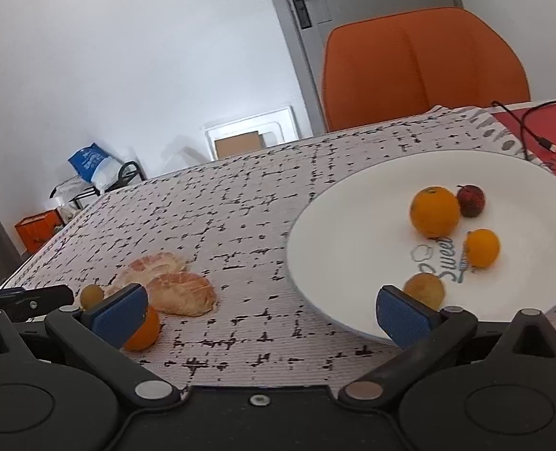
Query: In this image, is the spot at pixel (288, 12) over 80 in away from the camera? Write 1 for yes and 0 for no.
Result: 0
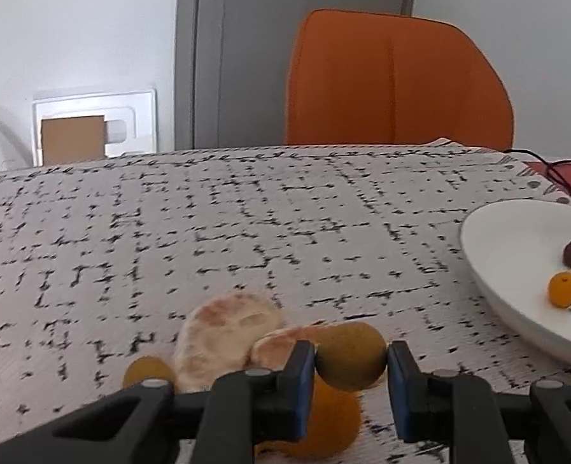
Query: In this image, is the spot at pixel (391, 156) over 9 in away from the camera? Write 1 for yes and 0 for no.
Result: 1
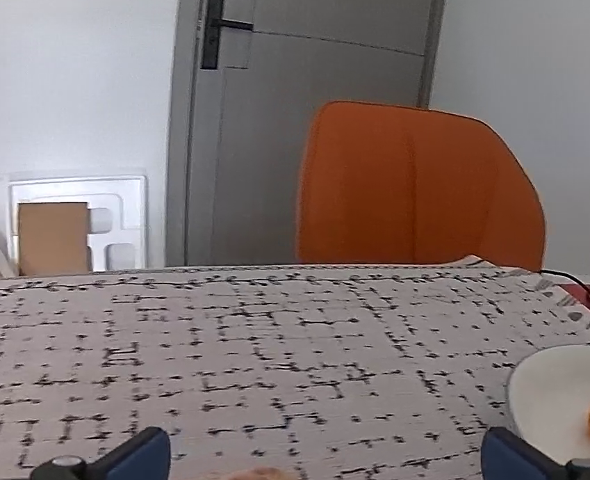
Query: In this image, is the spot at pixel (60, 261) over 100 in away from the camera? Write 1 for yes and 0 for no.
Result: 0
